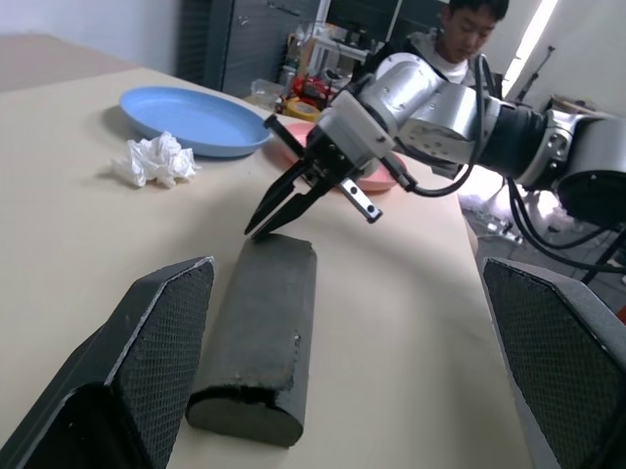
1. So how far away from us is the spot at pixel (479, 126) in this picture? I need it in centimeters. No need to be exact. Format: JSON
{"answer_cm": 31}
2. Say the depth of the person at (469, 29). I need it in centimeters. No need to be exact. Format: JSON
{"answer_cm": 101}
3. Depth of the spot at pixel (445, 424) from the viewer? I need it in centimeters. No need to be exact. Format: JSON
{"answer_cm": 24}
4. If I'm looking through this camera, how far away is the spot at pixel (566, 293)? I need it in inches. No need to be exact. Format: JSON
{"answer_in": 3}
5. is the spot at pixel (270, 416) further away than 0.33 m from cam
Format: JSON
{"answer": false}
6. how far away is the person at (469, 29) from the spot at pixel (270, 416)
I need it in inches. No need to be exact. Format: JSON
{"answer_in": 44}
